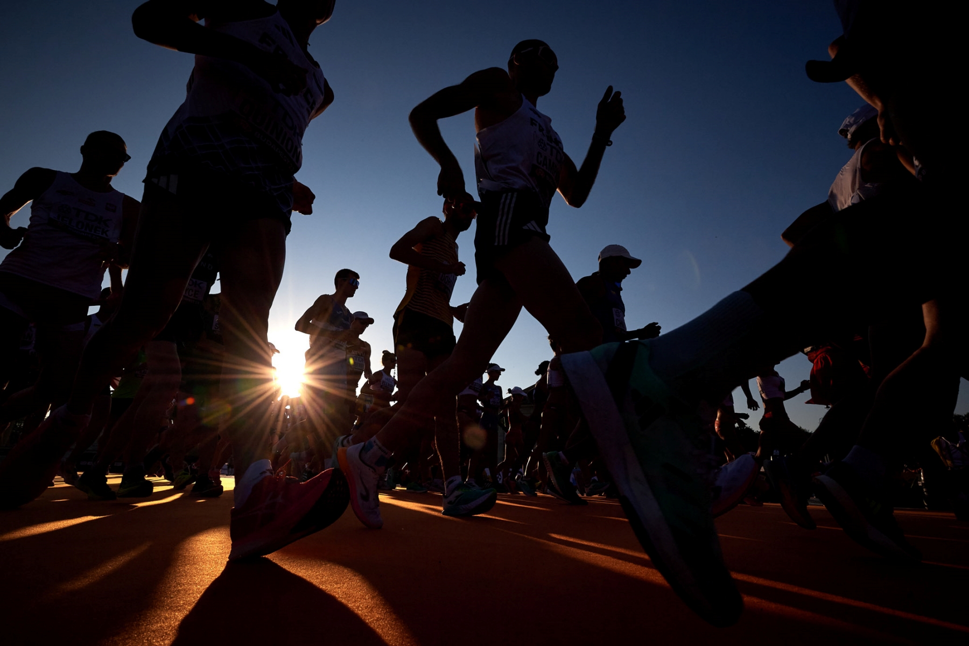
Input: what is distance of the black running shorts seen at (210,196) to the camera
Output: 120.1 centimeters.
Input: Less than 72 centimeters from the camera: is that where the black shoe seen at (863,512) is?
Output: Nope.
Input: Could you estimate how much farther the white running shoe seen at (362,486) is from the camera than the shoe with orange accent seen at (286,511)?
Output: 49.4 centimeters.
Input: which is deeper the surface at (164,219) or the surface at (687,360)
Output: The surface at (164,219).
